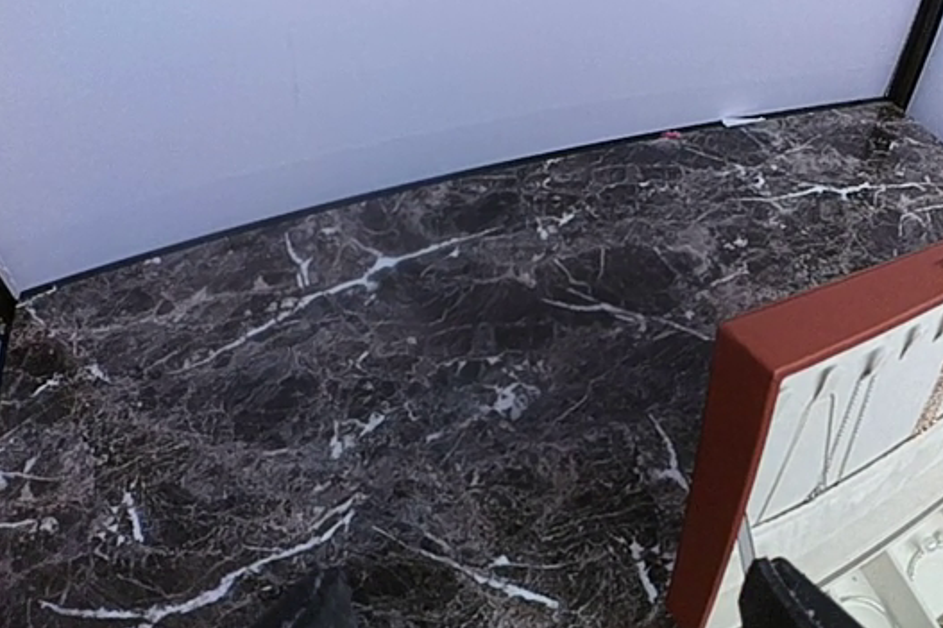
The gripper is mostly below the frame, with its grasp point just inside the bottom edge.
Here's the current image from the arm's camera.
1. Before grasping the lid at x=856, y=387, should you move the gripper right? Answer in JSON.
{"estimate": true}
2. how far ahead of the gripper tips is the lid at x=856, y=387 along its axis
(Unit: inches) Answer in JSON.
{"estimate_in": 4.6}
